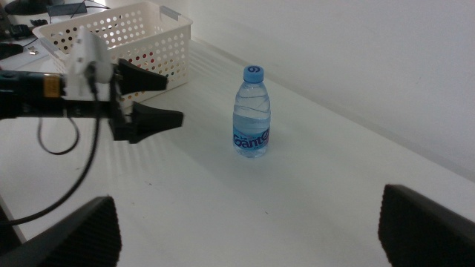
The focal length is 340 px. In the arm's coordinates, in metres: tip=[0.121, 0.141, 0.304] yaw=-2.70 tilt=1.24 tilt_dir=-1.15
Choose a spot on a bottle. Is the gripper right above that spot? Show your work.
Bottle: at (252, 114)
Where the gripper would land: below the picture
Error right in the picture ≈ 0.030 m
Error up in the picture ≈ 0.366 m
Picture right, in the arm's axes = (cos(yaw), sin(yaw)) = (cos(-2.70), sin(-2.70)) = (-0.904, -0.427)
Picture up, in the arm's axes = (-sin(yaw), cos(yaw)) = (0.427, -0.904)
Move = error right × picture right + error up × picture up = 0.030 × (-0.904, -0.427) + 0.366 × (0.427, -0.904) = (0.129, -0.344) m
New position = tip + move = (0.121, 0.141) + (0.129, -0.344) = (0.250, -0.203) m
Distance to move = √(0.129² + (-0.344)²) = 0.367 m
Lined up (within 0.02 m)? 0.367 ≥ 0.02, so no
